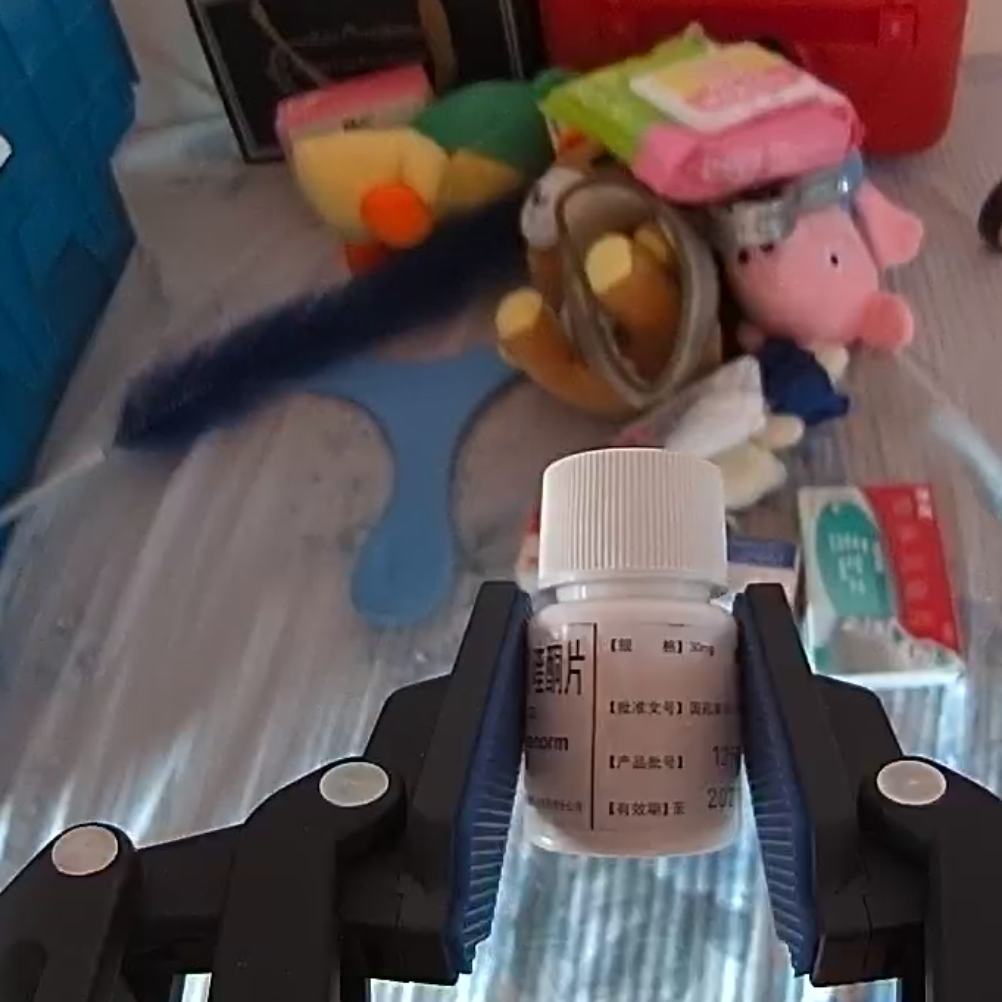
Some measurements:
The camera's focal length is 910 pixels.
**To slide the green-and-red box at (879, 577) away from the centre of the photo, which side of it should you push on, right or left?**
left

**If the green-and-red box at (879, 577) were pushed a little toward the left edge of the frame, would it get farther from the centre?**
no

